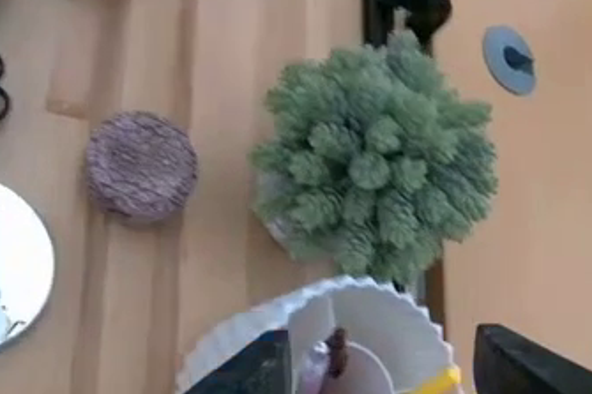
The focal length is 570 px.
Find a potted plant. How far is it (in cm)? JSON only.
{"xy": [375, 163], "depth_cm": 28.8}
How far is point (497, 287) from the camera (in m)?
0.496
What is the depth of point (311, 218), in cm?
29.5
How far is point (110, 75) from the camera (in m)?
0.362
